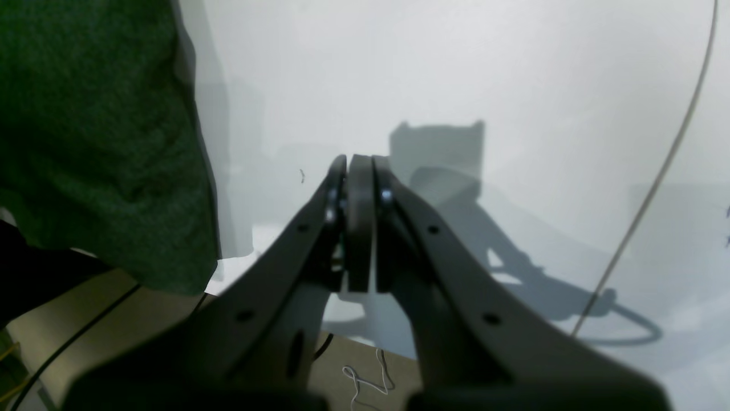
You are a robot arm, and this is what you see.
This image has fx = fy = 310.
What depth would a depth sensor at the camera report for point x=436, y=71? 4.6 inches
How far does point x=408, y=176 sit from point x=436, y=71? 1.7 inches
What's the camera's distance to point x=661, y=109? 4.1 inches
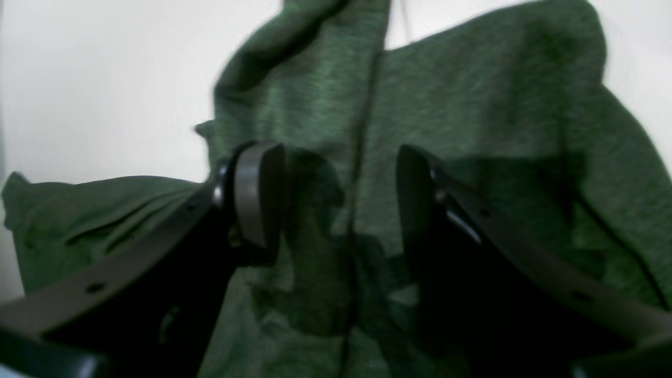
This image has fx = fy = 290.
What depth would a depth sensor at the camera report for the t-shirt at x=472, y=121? 3.8 inches
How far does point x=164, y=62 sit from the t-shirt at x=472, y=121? 7.2 inches
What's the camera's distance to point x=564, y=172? 3.6 inches
